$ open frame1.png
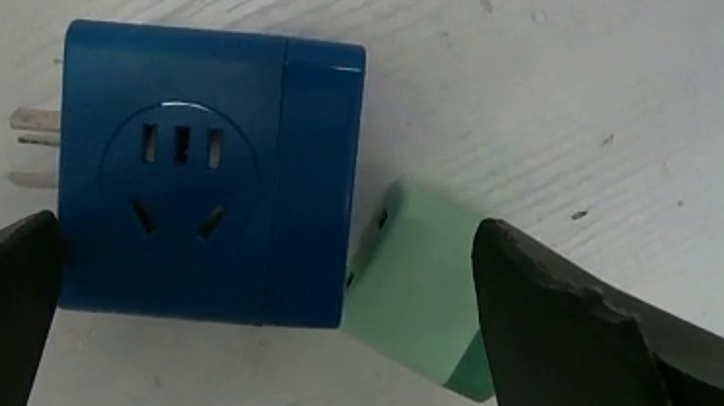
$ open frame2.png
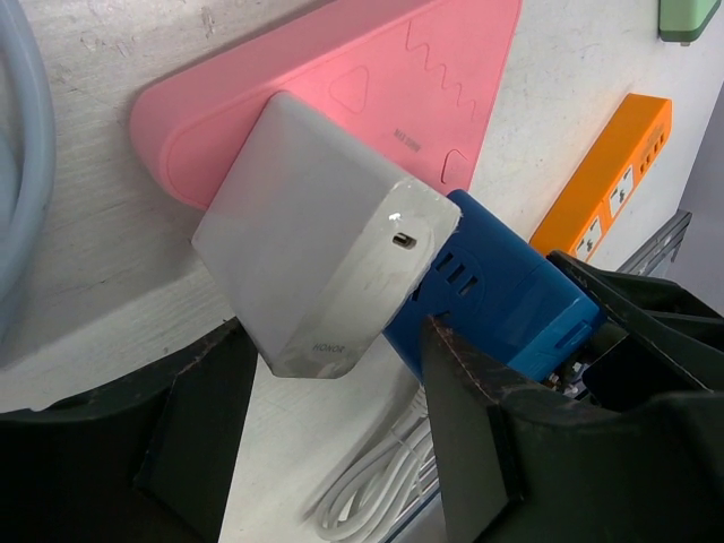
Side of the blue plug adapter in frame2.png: right.
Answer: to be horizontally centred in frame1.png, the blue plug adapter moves right.
